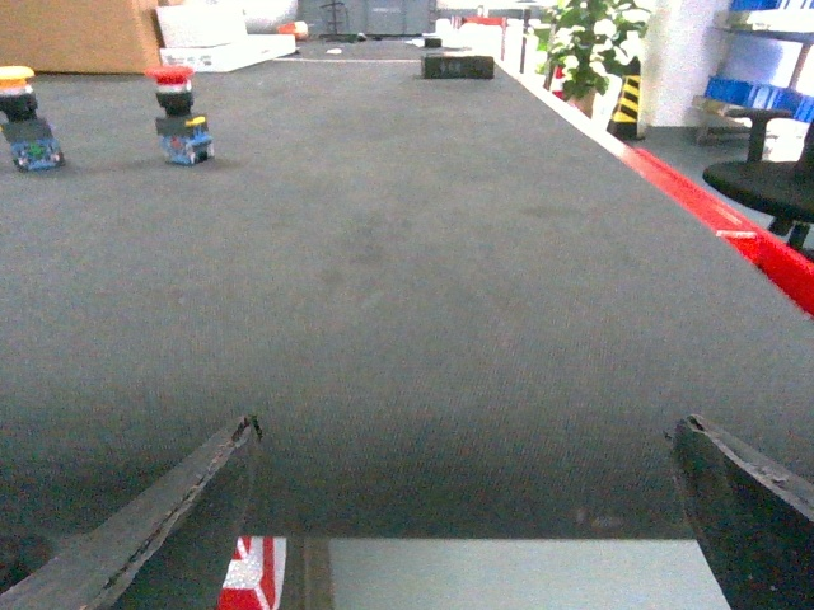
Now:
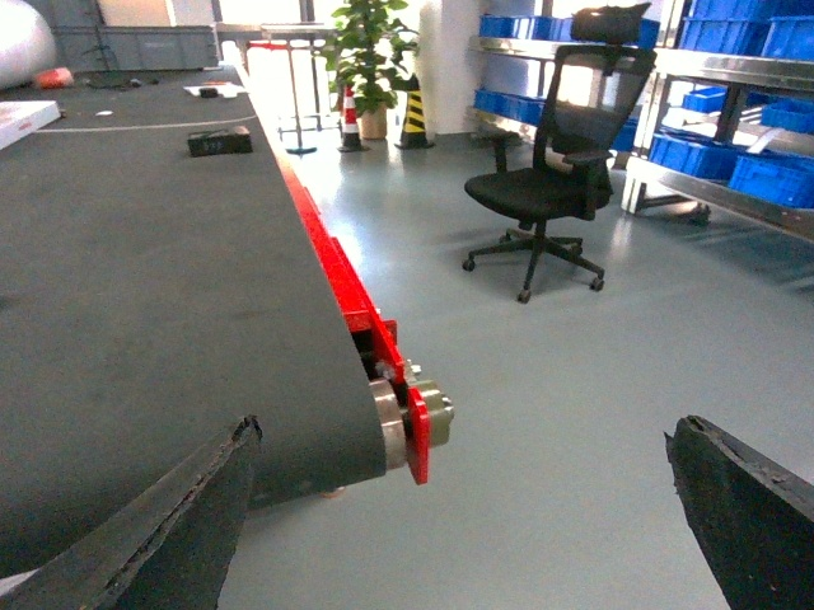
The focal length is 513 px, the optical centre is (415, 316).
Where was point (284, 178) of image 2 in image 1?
[539, 97]
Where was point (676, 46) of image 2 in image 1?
out of view
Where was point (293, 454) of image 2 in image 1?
hidden
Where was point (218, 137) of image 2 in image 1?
[456, 58]
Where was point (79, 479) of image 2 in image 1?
[306, 398]
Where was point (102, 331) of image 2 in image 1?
[339, 203]
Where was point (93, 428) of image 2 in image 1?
[331, 319]
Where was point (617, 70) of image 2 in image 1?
out of view
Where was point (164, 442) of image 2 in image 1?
[454, 367]
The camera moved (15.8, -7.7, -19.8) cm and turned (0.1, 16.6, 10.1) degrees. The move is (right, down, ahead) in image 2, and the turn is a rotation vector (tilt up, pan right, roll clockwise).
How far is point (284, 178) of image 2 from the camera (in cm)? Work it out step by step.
Same point in image 1: (539, 97)
Lens distortion: small
Without the rotation = (539, 97) rotated by (-0.1, -16.6, -10.1) degrees = (349, 97)
Parallax in y = 97 - 178 = -81 px
Pixels from centre = 97 - 316 = -219 px
Depth = (focal length * move down - pixels from centre * move ahead) / parallax = (513 * (-7.7) - (-219) * (-19.8)) / (-81) = (-3950.1 - 4336.2) / (-81) = -8286.3 / (-81) = 102.3 cm
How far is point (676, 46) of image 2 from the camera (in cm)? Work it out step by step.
Same point in image 1: out of view, so can't triangulate
Estimated depth ~ 262.9 cm
